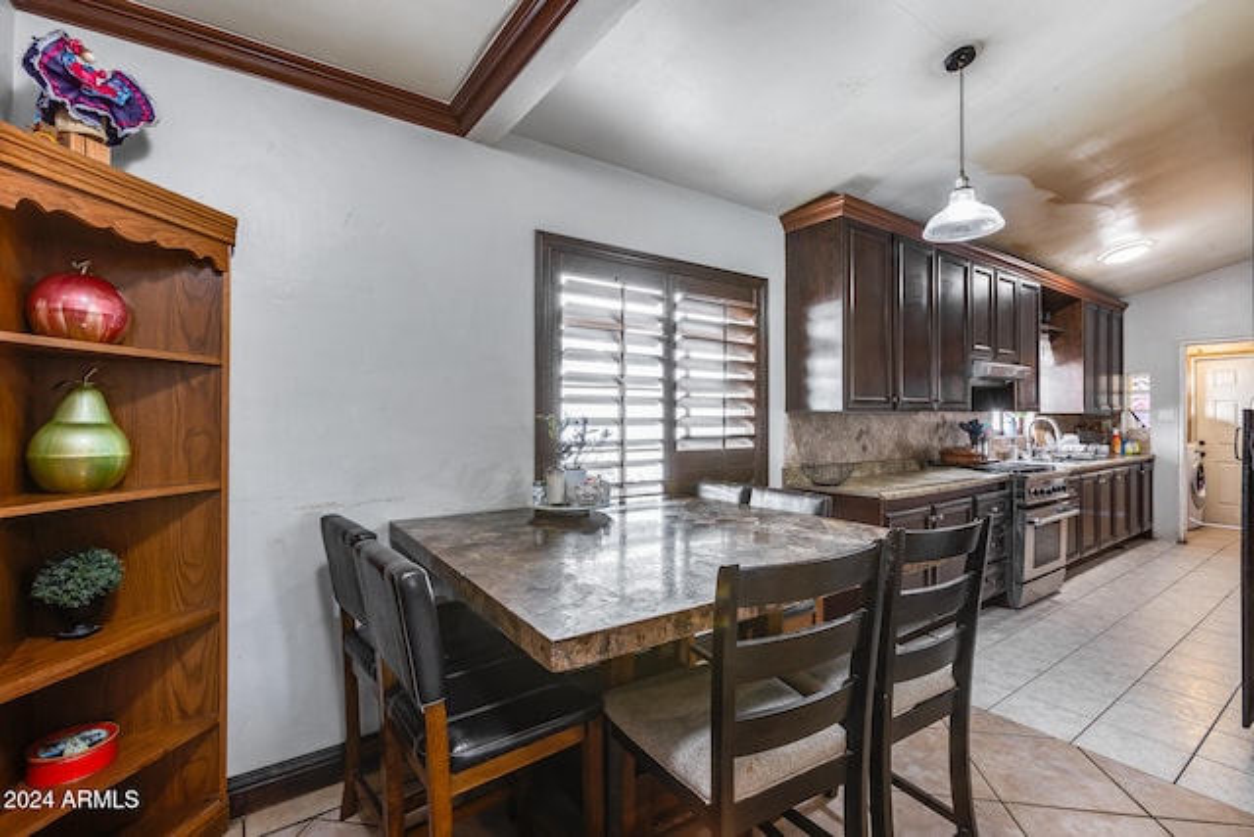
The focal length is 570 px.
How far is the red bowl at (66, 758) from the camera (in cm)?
142.9
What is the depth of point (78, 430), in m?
1.397
